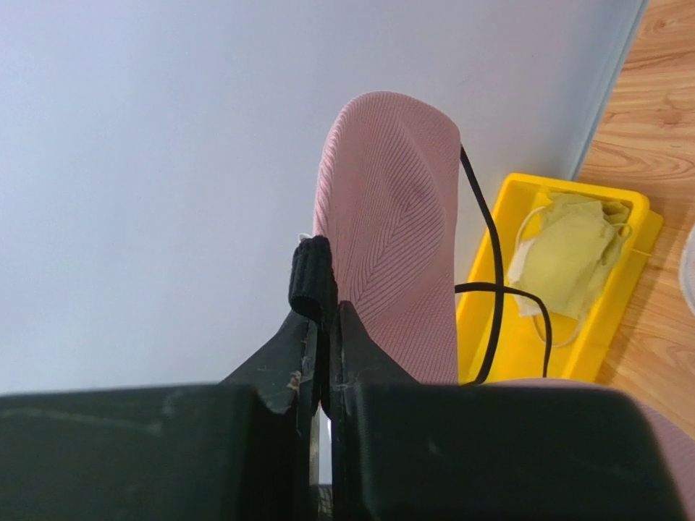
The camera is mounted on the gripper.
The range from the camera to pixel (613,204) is 57.4 centimeters.
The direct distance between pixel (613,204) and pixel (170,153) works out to 55.2 centimeters.
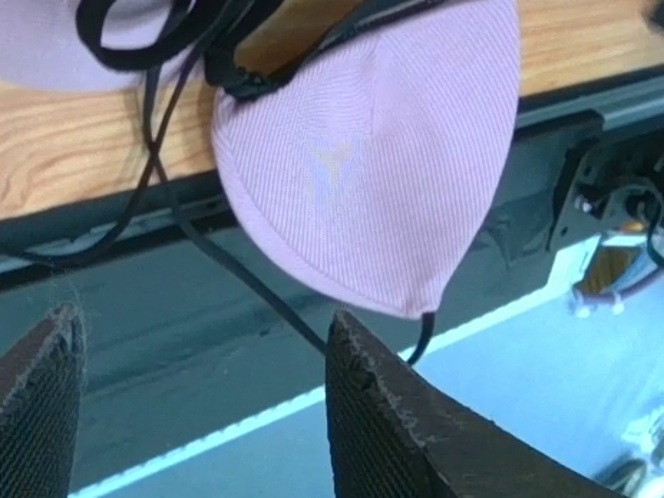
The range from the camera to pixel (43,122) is 28.6 centimeters.
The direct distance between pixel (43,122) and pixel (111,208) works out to 4.9 centimeters.
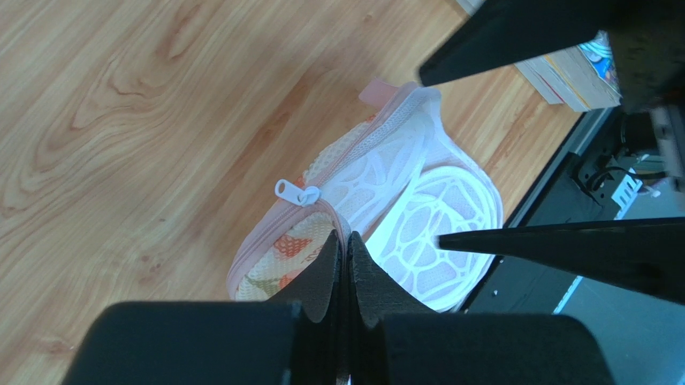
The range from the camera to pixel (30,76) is 23.6 centimeters.
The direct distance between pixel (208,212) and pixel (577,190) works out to 42.0 centimeters.
